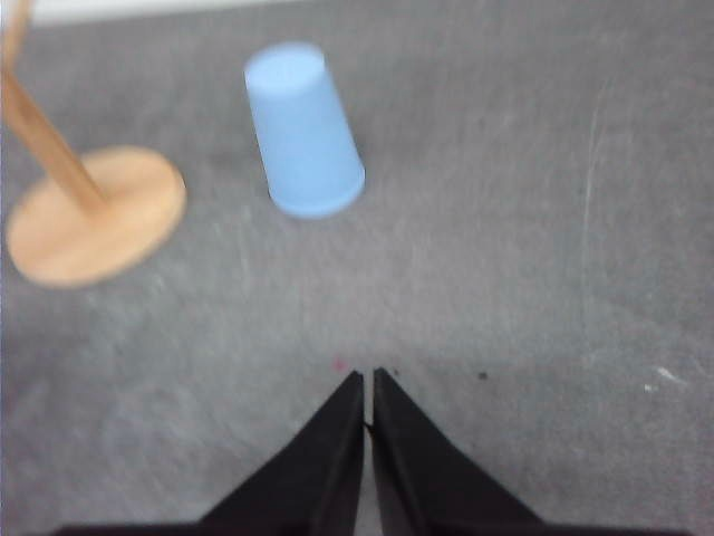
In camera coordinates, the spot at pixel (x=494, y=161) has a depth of 0.42 meters.
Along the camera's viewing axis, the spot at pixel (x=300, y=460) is 0.08 meters out.
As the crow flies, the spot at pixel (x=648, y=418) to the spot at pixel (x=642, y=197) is 0.17 meters.
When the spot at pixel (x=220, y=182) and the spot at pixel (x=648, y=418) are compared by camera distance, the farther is the spot at pixel (x=220, y=182).
